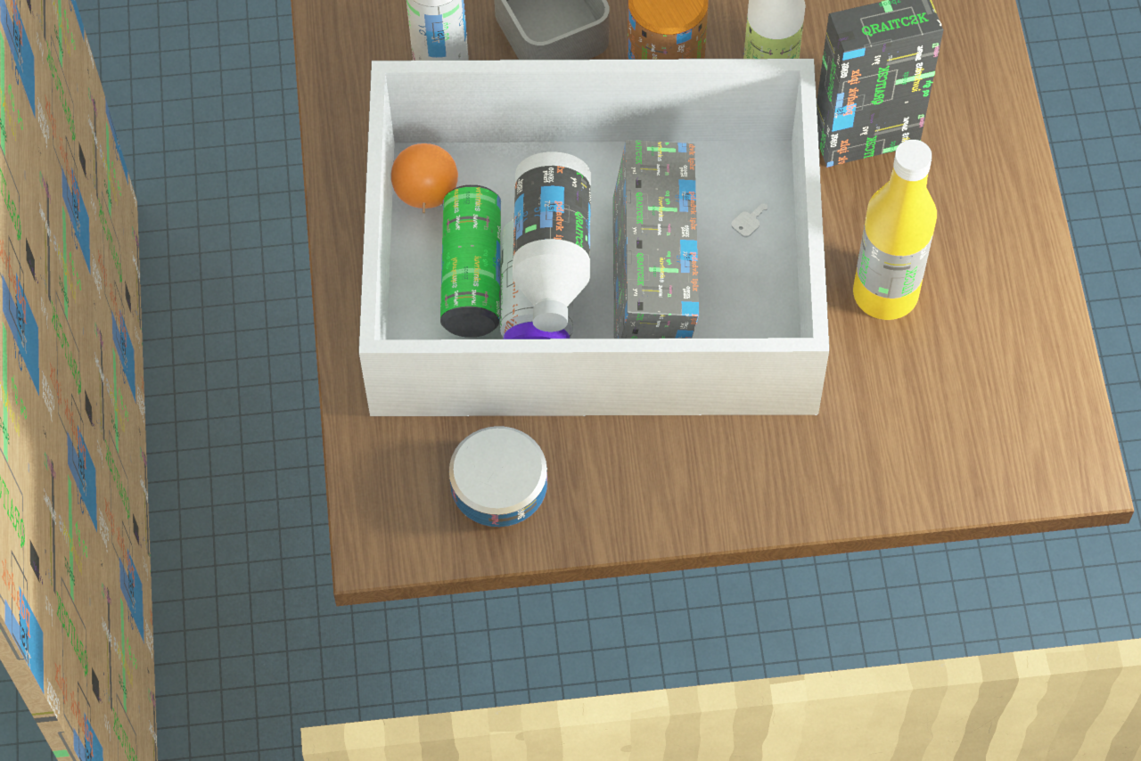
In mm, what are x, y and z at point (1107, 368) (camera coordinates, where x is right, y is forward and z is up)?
(685, 3260, 15)

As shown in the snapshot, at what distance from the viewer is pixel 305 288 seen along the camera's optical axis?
10.910 feet

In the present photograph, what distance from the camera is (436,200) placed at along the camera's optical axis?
234.4 centimetres

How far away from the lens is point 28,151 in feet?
8.323

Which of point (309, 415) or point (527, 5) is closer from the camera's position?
point (527, 5)

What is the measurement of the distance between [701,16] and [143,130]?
129.3cm

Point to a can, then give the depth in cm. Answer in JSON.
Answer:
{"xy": [667, 29], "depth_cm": 234.3}

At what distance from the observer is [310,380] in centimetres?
326.3

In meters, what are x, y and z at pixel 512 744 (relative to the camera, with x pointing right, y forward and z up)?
(-0.042, 1.838, -0.262)

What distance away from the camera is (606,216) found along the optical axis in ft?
7.791

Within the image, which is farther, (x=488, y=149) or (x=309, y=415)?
(x=309, y=415)

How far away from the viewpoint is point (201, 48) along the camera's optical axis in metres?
3.501

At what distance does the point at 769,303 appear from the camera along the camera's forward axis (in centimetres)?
233.0

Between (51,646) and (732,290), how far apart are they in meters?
0.712

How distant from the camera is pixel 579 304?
2.332 m

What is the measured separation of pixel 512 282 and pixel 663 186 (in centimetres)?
16.0

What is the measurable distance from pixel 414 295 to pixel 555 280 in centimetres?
19.0

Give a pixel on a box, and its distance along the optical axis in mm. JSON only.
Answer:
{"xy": [655, 241], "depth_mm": 2242}

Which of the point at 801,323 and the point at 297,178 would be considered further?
the point at 297,178
